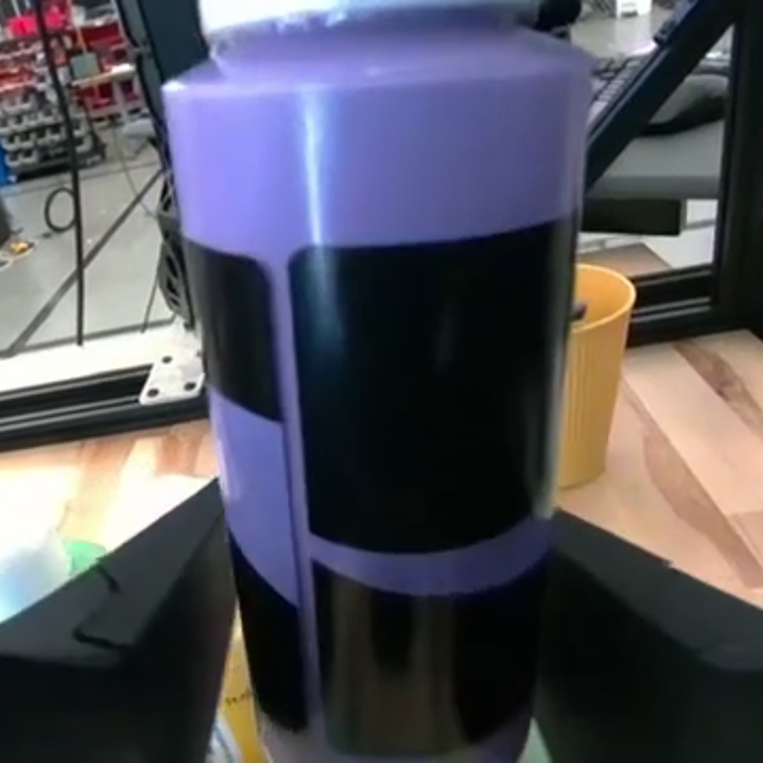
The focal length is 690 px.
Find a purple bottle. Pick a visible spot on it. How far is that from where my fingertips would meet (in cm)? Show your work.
Where the fingertips would meet: at (362, 508), depth ≈ 11.0 cm
Purple bottle: at (384, 363), depth ≈ 4.9 cm
Ahead = object depth − fingertip depth = 4.9 − 11.0 = -6.1 cm
Right of the fingertips ≈ -0.4 cm
Down from the fingertips ≈ -2.1 cm
Total distance = √(ahead² + right² + down²) = √((-6.1)² + (-0.4)² + (-2.1)²) = 6.5 cm
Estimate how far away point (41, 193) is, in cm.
510.9
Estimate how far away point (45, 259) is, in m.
4.103
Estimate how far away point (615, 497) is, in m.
0.369
